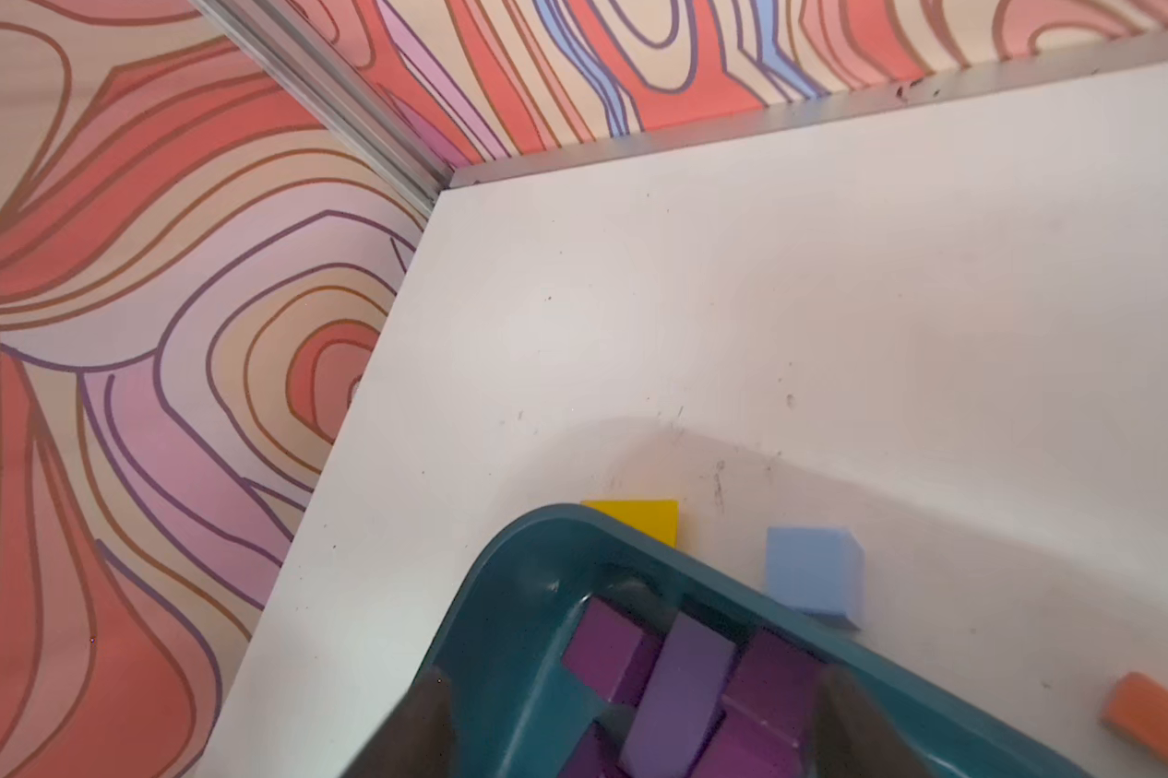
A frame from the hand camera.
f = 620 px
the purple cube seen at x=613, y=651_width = 1.4 inches
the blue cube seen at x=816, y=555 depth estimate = 9.3 inches
